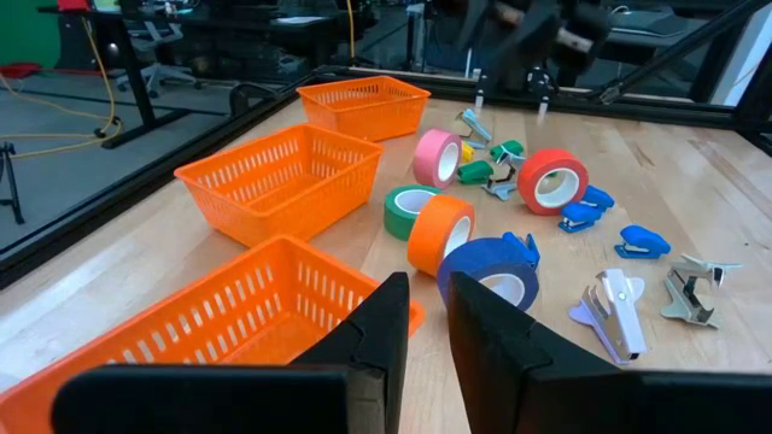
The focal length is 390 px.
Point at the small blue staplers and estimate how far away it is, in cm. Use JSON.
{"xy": [643, 241], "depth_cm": 32.4}
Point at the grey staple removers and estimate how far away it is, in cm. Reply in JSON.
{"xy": [688, 299], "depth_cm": 27.8}
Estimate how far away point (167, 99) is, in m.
3.29
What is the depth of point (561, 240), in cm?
35.3
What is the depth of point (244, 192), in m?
0.38
